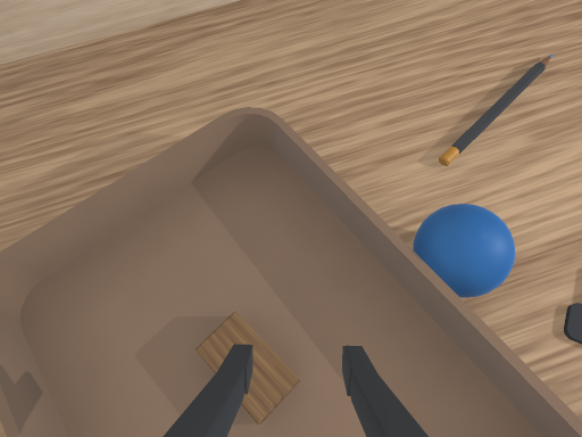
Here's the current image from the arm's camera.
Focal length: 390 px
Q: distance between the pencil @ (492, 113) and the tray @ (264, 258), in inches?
Close to 6.7 inches.

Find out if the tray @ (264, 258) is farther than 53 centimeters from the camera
no

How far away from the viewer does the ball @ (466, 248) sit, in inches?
6.7 inches or so.

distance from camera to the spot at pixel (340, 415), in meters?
Roughly 0.181 meters from the viewpoint.

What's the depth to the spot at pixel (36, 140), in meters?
Roughly 0.265 meters.

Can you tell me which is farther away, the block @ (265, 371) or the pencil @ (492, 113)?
The more distant is the pencil.

